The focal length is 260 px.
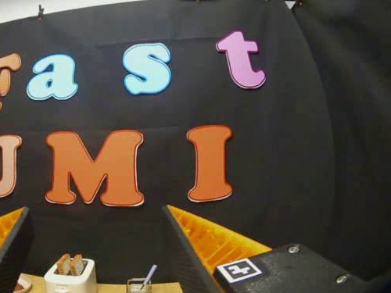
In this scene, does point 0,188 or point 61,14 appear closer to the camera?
point 0,188

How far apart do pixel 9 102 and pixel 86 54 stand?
15.32 inches

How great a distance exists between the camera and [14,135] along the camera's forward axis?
770 millimetres

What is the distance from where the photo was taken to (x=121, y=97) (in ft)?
2.792

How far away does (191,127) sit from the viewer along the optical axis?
86.6 centimetres

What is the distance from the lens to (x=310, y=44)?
41.20 inches

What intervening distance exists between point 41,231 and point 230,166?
681 mm

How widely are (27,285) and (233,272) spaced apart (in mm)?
892

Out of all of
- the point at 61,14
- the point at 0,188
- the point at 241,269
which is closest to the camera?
the point at 241,269

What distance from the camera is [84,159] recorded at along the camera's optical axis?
787 millimetres

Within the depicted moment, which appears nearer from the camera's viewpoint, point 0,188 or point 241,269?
point 241,269

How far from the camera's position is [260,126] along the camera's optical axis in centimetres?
90.8

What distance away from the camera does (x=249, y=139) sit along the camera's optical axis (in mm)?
892

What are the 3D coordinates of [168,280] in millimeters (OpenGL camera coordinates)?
(-37, -528, -770)

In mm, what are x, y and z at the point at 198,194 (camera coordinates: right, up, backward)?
(17, -176, -828)

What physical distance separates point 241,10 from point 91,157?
3.204ft

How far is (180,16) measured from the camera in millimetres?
974

